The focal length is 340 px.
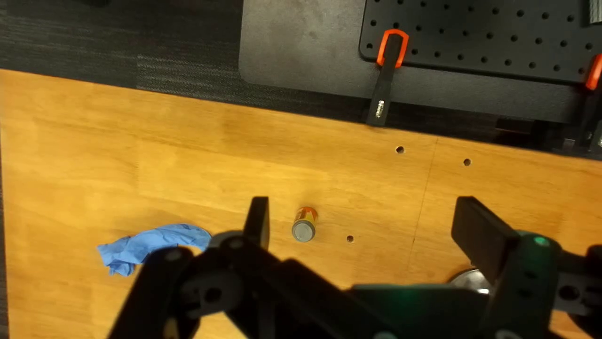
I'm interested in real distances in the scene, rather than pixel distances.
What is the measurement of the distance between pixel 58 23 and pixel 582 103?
1588mm

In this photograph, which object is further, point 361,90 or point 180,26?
point 180,26

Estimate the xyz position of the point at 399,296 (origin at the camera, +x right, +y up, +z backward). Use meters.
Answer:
(0.026, -0.033, -0.092)

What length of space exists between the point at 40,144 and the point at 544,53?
68.0 cm

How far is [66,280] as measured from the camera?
551mm

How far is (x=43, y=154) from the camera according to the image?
513mm

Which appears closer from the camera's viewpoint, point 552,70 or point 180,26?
point 552,70

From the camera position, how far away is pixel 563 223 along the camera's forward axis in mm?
419

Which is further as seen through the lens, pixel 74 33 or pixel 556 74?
pixel 74 33

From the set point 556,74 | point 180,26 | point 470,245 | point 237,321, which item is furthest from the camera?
point 180,26

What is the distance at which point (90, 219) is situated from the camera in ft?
1.714

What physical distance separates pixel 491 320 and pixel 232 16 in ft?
4.205

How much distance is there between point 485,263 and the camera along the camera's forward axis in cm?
13.5

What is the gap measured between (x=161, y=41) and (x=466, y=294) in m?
1.367

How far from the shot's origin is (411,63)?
0.415m

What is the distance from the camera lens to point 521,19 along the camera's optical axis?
38.9cm

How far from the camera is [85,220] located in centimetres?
52.4

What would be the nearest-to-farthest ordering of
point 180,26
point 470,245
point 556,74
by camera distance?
1. point 470,245
2. point 556,74
3. point 180,26

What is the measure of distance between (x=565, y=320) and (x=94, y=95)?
2.264 feet

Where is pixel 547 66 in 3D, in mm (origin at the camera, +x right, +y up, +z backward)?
(280, 120, -394)

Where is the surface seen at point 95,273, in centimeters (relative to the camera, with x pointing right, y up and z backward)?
(-32.2, -15.9, -53.9)

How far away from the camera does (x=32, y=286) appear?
0.565 m

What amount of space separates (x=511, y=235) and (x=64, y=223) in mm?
602
